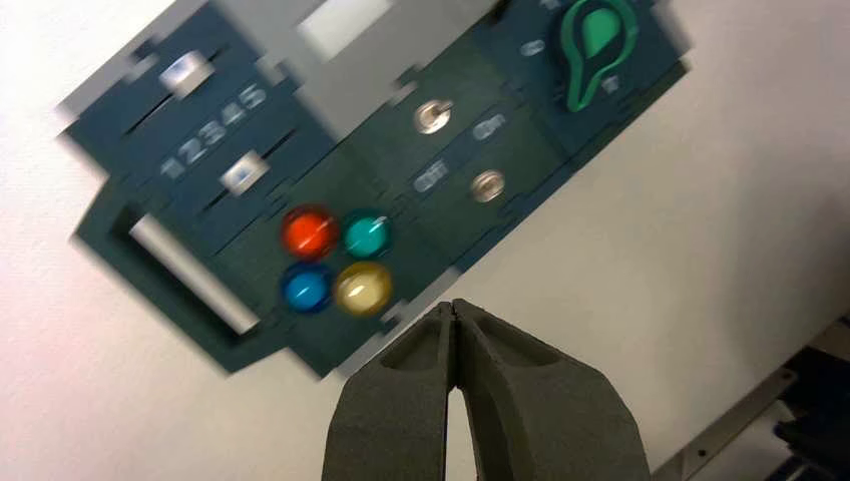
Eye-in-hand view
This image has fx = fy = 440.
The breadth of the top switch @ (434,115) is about 2.1 cm.
